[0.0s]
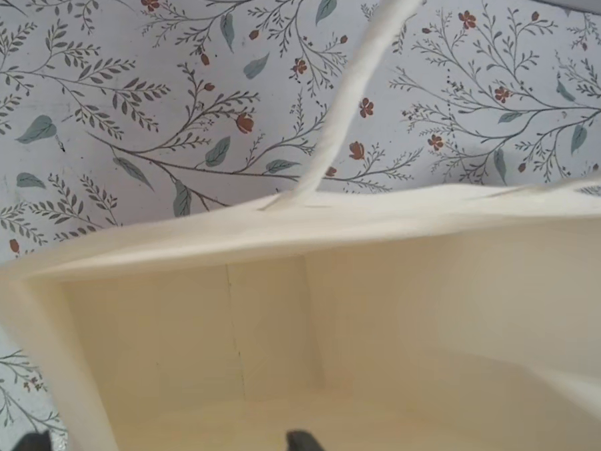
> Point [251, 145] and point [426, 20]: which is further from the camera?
Point [426, 20].
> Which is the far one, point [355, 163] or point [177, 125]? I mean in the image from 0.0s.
Point [355, 163].
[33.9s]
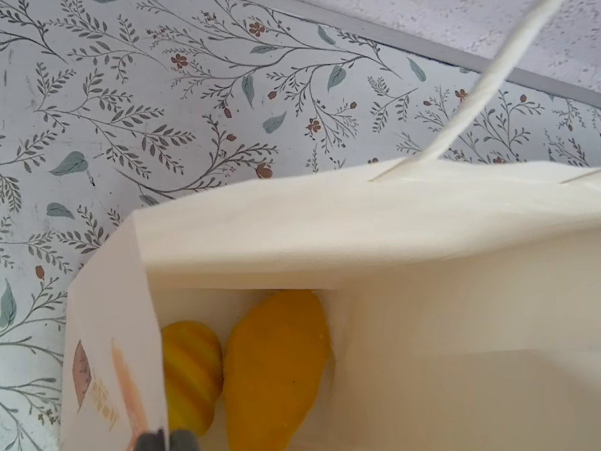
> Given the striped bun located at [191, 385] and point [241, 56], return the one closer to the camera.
The striped bun located at [191, 385].
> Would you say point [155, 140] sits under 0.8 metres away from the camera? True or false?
True.
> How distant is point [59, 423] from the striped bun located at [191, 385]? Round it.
About 0.10 metres.
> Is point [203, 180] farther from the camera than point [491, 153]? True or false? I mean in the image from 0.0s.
False.
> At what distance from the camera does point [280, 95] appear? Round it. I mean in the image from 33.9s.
About 0.45 metres.
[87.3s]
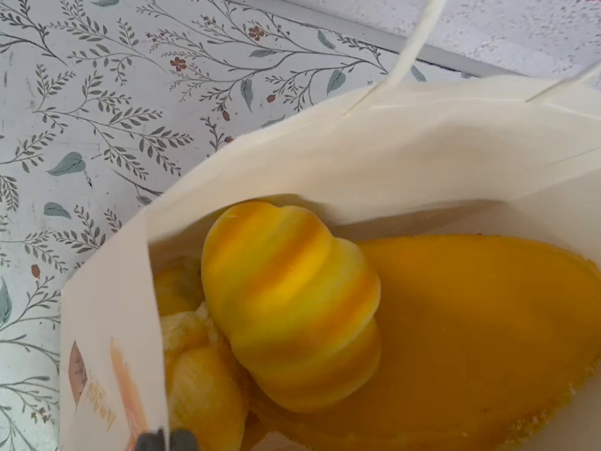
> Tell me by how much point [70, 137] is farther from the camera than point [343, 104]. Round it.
About 0.20 metres.
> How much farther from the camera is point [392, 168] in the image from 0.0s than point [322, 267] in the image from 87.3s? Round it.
0.28 metres.
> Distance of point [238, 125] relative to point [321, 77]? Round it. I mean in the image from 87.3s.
About 0.11 metres.
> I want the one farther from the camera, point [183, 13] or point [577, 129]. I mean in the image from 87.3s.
Point [183, 13].
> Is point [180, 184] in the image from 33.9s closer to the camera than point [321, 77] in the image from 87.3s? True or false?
True.
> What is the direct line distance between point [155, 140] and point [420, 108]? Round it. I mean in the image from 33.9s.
About 0.29 metres.
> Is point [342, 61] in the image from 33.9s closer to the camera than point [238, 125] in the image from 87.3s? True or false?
False.
